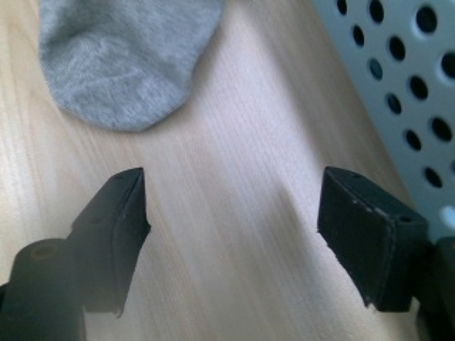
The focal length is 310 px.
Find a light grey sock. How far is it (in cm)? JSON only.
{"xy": [121, 46], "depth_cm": 13.9}
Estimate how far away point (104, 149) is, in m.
0.14
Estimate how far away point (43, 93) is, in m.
0.15
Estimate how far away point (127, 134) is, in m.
0.14
